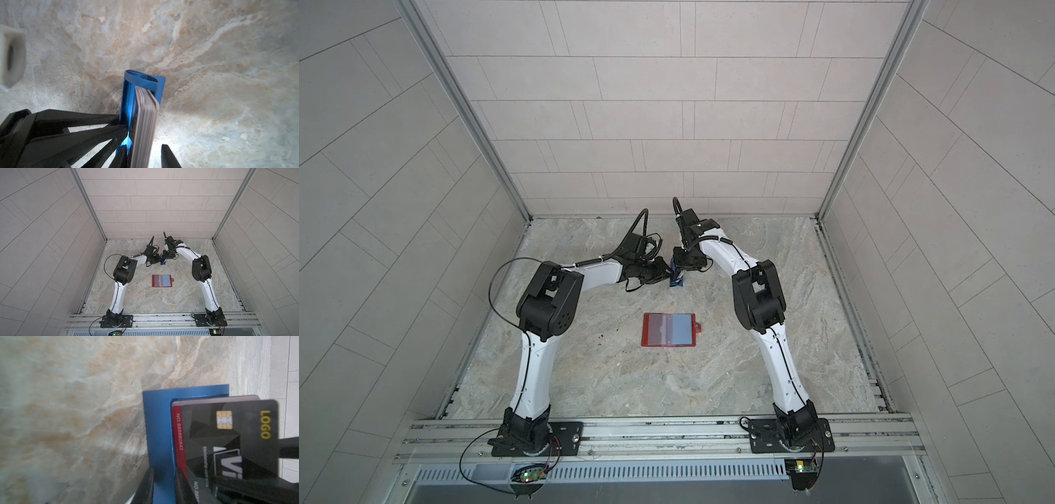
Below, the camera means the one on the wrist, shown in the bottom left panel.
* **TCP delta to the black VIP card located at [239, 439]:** 48 mm right; 36 mm up; 4 mm back.
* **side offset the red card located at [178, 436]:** 12 mm right.
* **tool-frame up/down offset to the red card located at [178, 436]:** 30 mm up.
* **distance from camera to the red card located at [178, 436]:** 86 mm.
